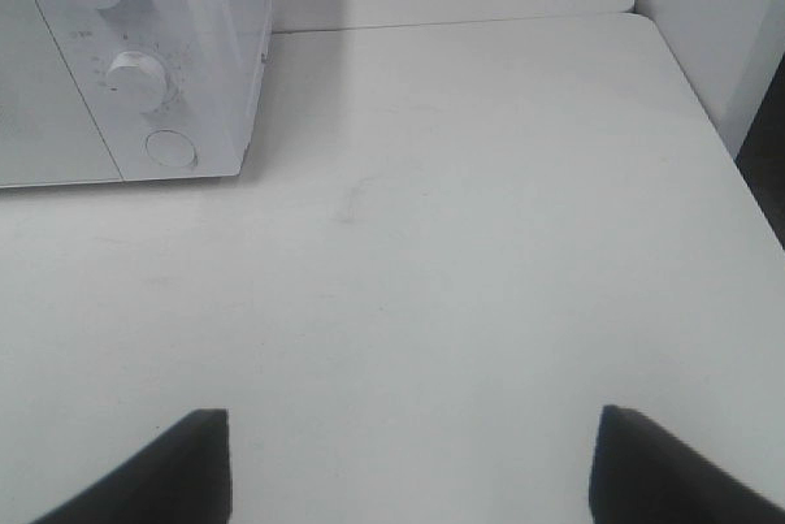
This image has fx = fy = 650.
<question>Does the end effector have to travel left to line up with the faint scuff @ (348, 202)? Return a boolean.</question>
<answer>True</answer>
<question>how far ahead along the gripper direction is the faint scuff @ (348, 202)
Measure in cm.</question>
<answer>41.3 cm</answer>
